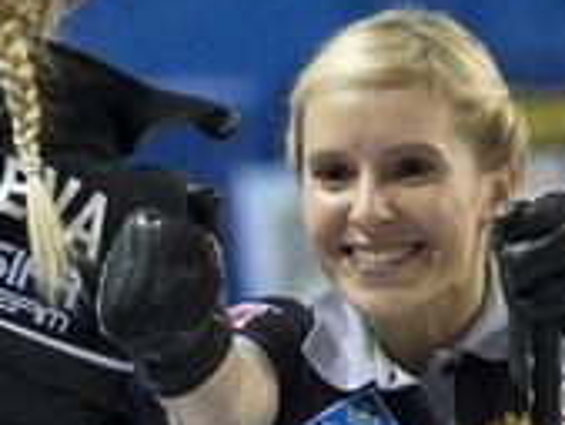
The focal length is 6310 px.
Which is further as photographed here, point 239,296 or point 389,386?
point 239,296

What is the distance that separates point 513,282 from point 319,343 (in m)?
1.09

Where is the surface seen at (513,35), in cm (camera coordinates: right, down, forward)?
(87, -67, 2369)

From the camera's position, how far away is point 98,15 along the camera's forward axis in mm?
23091

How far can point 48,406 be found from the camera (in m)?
7.08

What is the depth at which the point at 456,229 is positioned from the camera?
727 centimetres

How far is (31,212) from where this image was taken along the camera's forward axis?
6.76 meters

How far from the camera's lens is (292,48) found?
2326cm

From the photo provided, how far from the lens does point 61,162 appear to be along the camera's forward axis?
22.9 ft

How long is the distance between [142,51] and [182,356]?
16855 mm

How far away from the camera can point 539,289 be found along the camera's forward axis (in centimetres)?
626

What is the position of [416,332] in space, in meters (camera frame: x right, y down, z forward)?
(0.16, 0.14, 7.37)

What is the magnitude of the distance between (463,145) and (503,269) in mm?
1079

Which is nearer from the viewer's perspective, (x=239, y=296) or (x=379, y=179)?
(x=379, y=179)

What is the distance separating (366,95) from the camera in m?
7.31

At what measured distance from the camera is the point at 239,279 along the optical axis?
21.8m

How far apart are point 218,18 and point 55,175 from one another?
16517 mm

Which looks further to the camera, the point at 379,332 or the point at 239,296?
the point at 239,296

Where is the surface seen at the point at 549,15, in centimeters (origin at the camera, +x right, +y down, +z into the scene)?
(102, -75, 2395)

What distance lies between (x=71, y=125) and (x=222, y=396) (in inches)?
18.0

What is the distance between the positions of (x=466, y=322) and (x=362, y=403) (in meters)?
0.23
